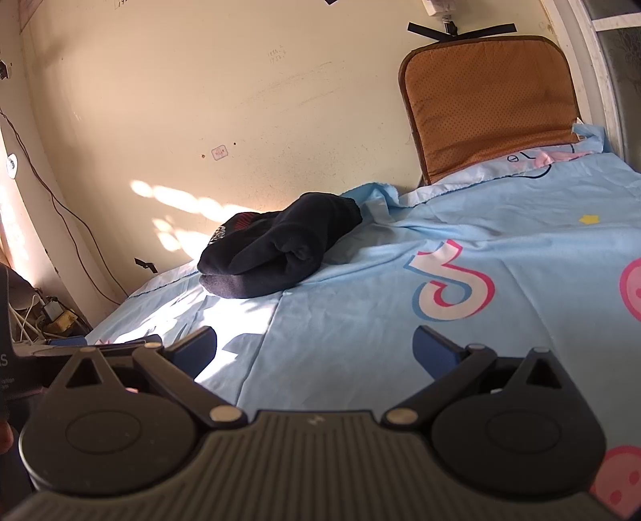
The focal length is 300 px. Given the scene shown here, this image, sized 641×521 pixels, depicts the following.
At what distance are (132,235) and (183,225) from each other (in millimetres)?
182

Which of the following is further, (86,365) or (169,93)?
(169,93)

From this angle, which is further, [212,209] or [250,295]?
[212,209]

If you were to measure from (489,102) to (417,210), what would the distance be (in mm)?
234

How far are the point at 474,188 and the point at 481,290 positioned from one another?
277 mm

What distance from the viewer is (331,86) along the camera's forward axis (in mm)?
448

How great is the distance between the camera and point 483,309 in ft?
0.681

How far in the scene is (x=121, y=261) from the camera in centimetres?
71.3

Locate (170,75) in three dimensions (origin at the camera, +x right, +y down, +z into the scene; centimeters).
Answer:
(-30.0, -37.6, 47.3)

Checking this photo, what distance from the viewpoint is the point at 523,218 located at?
0.314 metres

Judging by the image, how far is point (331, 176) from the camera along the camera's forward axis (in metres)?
0.523

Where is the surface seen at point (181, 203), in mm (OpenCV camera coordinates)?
(-299, -121, 601)

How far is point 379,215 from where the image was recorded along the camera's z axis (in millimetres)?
450

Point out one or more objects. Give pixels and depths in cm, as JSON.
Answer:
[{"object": "brown cushion", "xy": [488, 108], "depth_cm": 39.3}]

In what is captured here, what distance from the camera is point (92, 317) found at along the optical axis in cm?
69.0

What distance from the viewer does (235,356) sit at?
308 mm

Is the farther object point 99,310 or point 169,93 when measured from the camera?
point 99,310

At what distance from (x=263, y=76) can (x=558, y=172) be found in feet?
1.746
